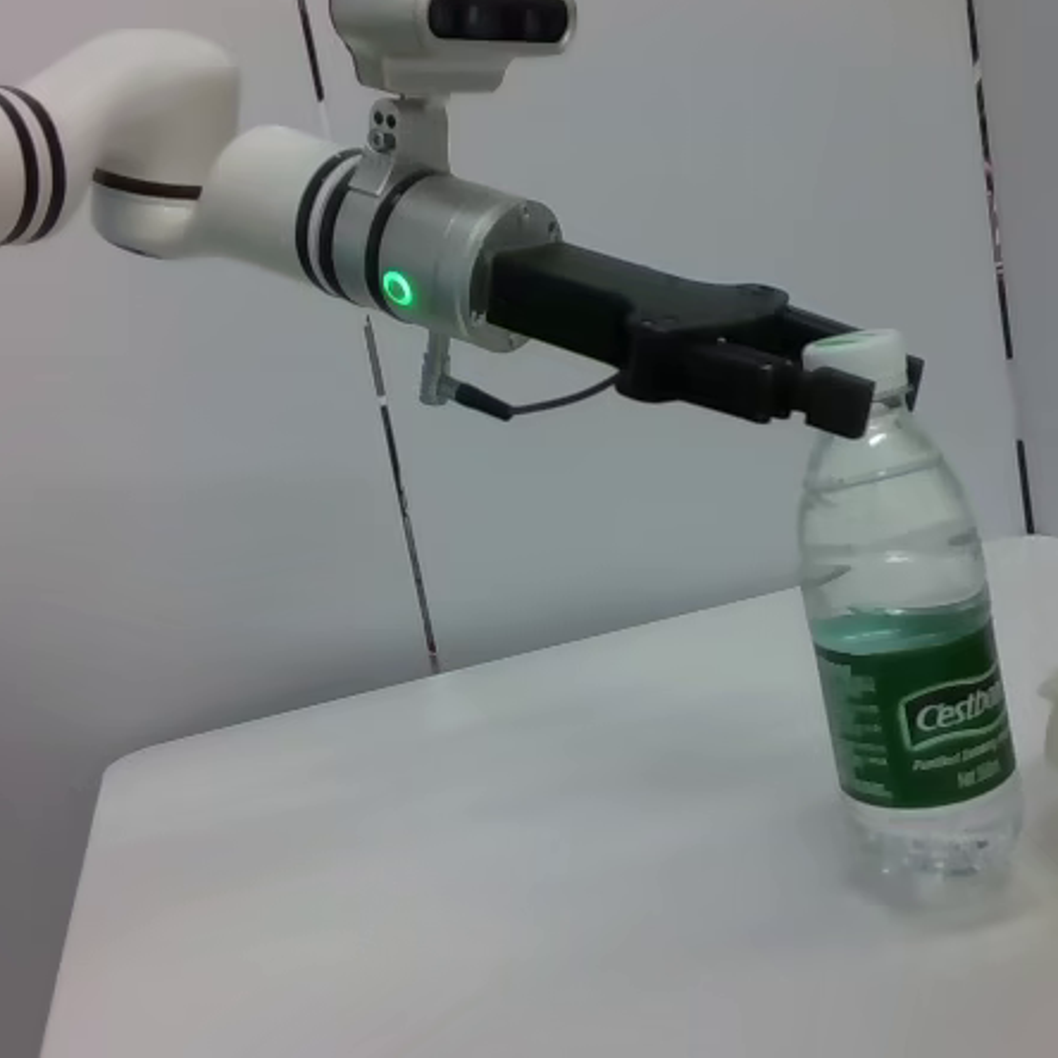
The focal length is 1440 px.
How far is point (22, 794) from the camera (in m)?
0.861
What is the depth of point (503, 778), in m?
0.694
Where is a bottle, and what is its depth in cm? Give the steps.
Position in the image: (892, 563)
Edges: (846, 337), (954, 893)
Apparent size = √((954 − 846)² + (893 − 337)²) = 566 px
Real size ≈ 20.4 cm
Distance = focal length × real size ÷ apparent size = 1440 × 20.4 ÷ 566 = 51.9 cm
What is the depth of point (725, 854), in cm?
57.3
